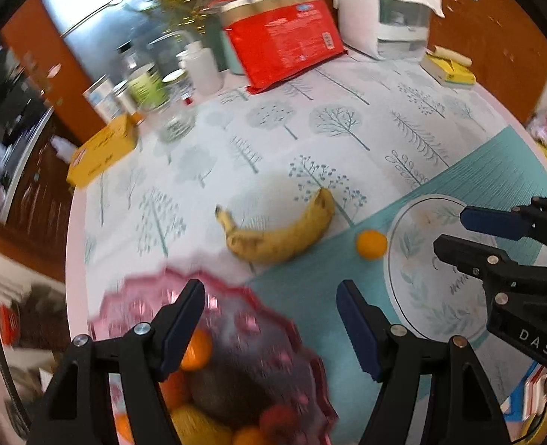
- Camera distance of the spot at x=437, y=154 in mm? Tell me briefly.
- Around 298 millimetres.
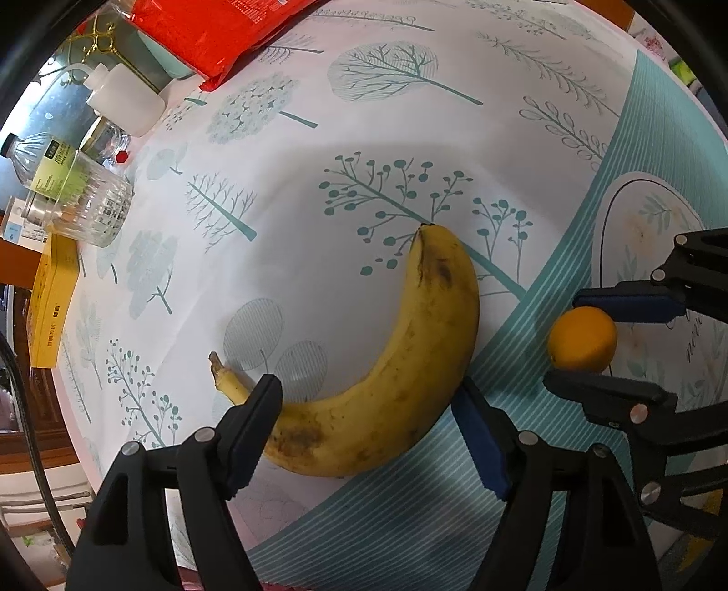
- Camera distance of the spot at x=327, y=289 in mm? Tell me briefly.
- Around 139 millimetres.
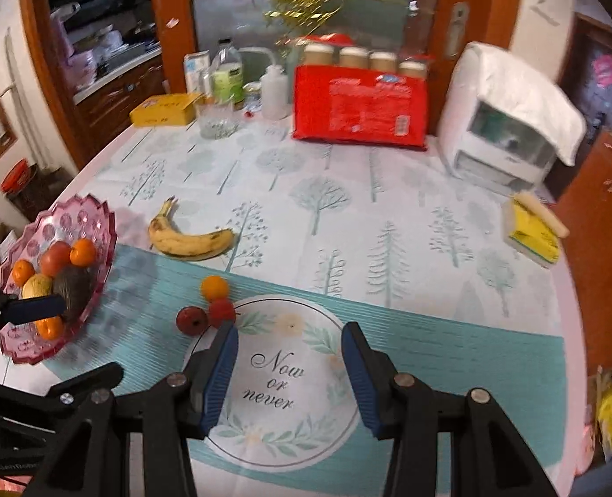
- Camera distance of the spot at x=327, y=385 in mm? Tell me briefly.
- Around 263 millimetres.
